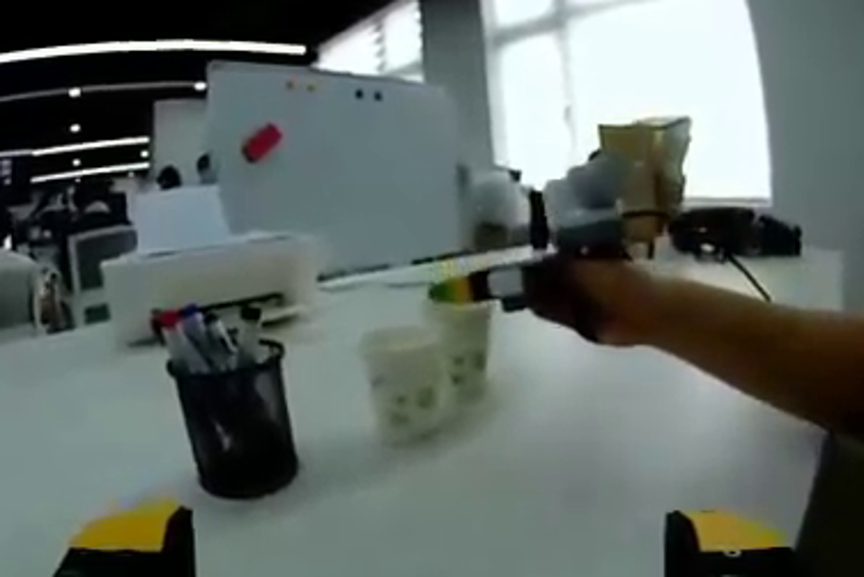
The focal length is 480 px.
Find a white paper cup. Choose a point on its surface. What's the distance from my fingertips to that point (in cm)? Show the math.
Where the fingertips would meet: at (409, 478), depth: about 12.4 cm
White paper cup: at (405, 359), depth: about 37.2 cm
Ahead = object depth - fingertip depth = 37.2 - 12.4 = 24.8 cm
Right of the fingertips: about -0.8 cm
Down from the fingertips: about 0.2 cm
Straight-line distance = sqrt(ahead^2 + right^2 + down^2) = sqrt(24.8^2 + (-0.8)^2 + 0.2^2) = 24.8 cm
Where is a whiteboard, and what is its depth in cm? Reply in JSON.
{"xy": [359, 173], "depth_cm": 141.0}
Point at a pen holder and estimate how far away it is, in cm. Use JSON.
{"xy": [235, 414], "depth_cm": 30.2}
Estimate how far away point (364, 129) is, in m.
1.407
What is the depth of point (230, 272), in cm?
84.3
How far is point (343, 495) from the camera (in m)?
0.315
